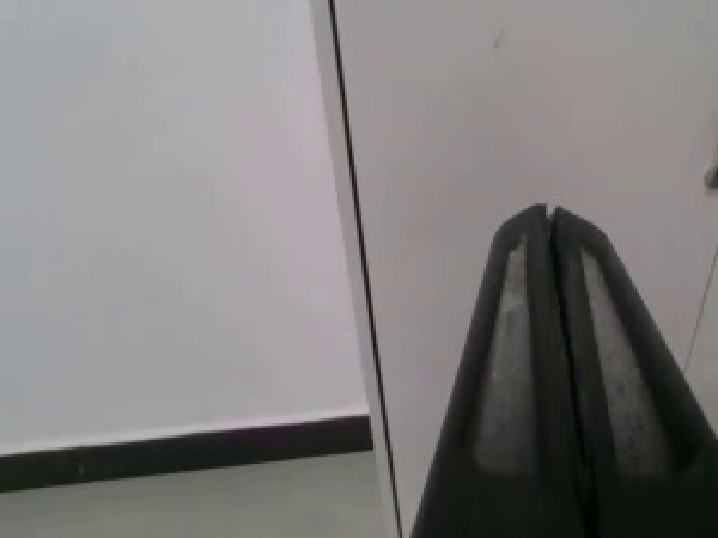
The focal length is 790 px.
(1) What is the distance between the camera and point (637, 10) in cm? Tell me briefly.
Solution: Maybe 40.6cm.
(2) Roughly how far is point (336, 285) from point (130, 472) in the actual scene in cm? Tell me briefly.
Solution: Somewhere around 41.8cm.
(3) Find a white cabinet. Give the pixel, then the depth in cm.
Solution: (534, 68), 42.6cm
